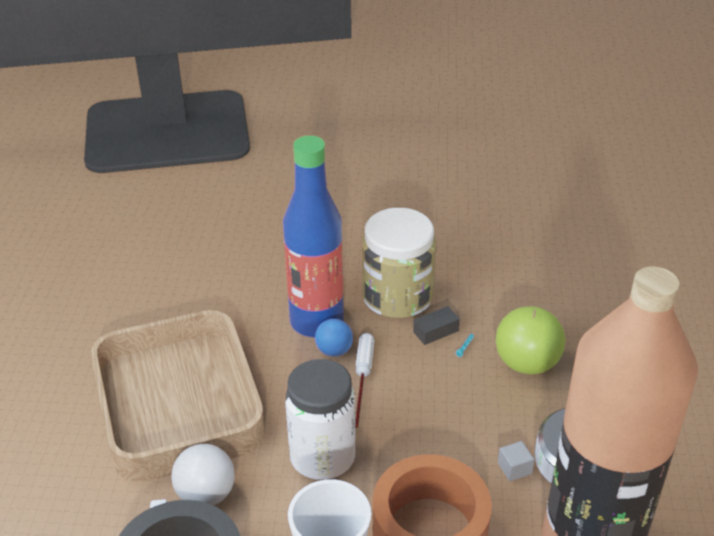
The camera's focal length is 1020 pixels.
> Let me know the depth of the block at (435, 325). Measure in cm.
109.1
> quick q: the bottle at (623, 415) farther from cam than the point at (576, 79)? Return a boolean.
False
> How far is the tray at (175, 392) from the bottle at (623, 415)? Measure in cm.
48.7
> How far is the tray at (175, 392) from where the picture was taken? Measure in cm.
104.2
